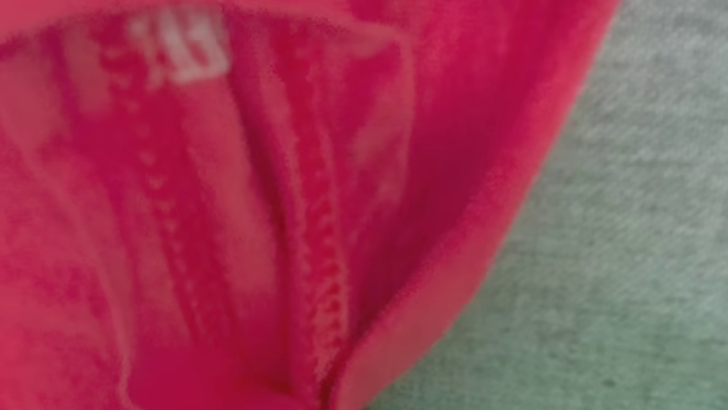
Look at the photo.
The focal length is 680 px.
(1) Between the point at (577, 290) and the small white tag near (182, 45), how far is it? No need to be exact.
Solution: approx. 6 cm
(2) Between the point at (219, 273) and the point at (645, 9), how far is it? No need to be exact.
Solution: approx. 6 cm
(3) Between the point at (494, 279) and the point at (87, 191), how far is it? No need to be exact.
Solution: approx. 5 cm
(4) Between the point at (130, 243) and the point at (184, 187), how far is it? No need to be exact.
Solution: approx. 1 cm
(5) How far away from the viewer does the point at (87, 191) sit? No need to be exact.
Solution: approx. 8 cm
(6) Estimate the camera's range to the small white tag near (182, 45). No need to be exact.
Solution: approx. 8 cm
